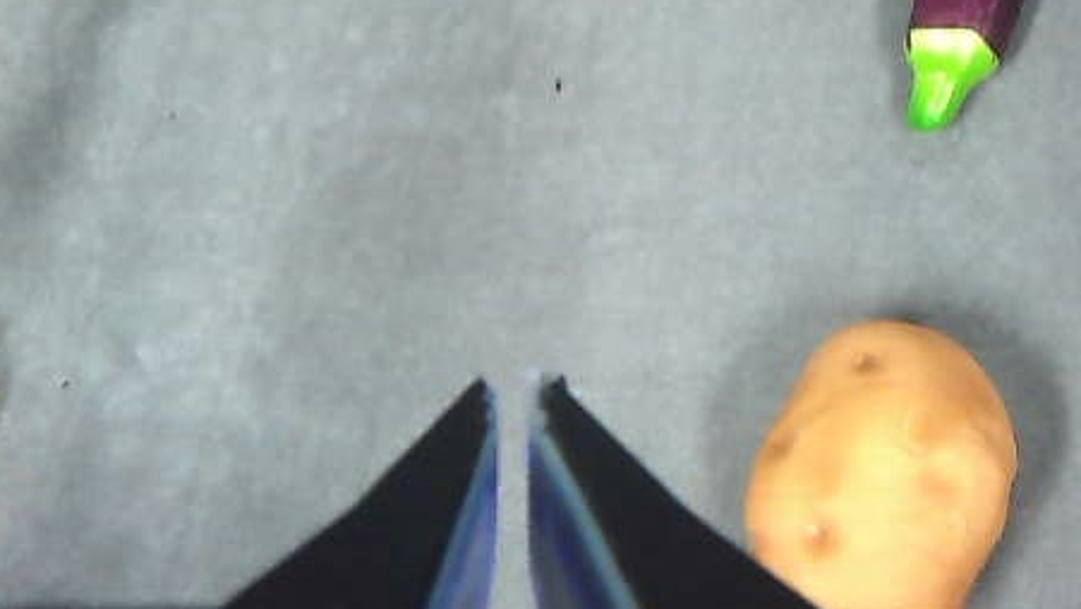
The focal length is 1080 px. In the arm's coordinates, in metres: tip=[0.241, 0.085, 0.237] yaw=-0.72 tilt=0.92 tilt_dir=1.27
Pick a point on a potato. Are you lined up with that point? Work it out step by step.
Potato: pixel (883, 468)
Spot straight below the gripper: (839, 562)
Gap right in the picture ≈ 0.014 m
Gap up in the picture ≈ 0.022 m
Picture right, in the arm's axes = (cos(yaw), sin(yaw)) = (cos(-0.72), sin(-0.72)) = (0.752, -0.659)
Picture up, in the arm's axes = (-sin(yaw), cos(yaw)) = (0.659, 0.752)
Move = gap right × picture right + gap up × picture up = 0.014 × (0.752, -0.659) + 0.022 × (0.659, 0.752) = (0.025, 0.007) m
Goal = tip + move = (0.241, 0.085) + (0.025, 0.007) = (0.266, 0.092) m
Length of the move = √(0.025² + 0.007²) = 0.026 m
Lined up (within 0.02 m)? 0.026 ≥ 0.02, so no
